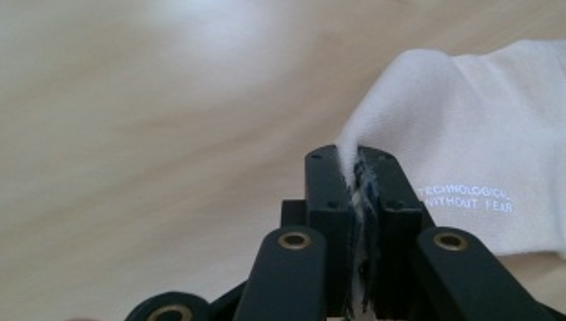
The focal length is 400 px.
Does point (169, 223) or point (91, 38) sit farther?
point (91, 38)

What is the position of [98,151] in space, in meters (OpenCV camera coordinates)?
(-0.067, -0.003, 0.149)

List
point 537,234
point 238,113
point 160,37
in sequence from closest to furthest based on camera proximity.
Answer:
point 537,234, point 238,113, point 160,37

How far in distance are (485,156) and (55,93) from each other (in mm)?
162

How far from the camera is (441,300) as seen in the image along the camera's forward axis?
59mm

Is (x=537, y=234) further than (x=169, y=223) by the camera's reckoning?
No

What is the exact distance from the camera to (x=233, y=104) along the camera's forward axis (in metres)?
0.157

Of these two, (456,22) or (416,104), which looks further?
(456,22)

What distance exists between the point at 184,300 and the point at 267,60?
0.123m

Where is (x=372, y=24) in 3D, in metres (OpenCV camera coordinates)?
(0.040, -0.061, 0.175)

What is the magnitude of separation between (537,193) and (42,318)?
155mm

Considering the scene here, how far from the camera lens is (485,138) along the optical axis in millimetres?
126

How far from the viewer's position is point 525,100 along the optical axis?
13.7 cm

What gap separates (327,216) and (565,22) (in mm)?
169

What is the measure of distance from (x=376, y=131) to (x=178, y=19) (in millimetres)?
114

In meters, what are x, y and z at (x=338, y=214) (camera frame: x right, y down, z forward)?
(0.011, 0.011, 0.079)

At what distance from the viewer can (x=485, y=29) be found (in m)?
0.171

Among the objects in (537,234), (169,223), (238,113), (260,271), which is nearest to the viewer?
(260,271)

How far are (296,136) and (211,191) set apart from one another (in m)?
0.037

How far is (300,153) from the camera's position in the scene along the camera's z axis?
5.70 inches

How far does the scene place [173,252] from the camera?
0.422 ft

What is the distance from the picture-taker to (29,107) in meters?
0.160

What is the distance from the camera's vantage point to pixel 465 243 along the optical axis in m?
0.068
